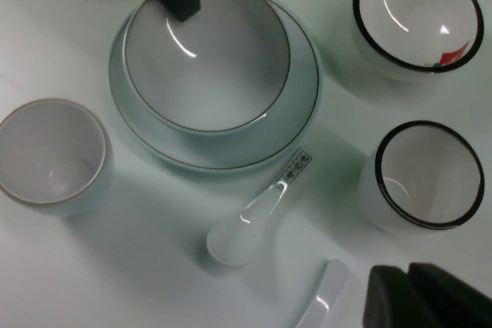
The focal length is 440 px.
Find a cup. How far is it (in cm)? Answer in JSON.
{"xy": [422, 175], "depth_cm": 35.4}
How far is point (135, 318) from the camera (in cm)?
33.1
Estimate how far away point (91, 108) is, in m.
0.379
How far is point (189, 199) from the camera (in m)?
0.364
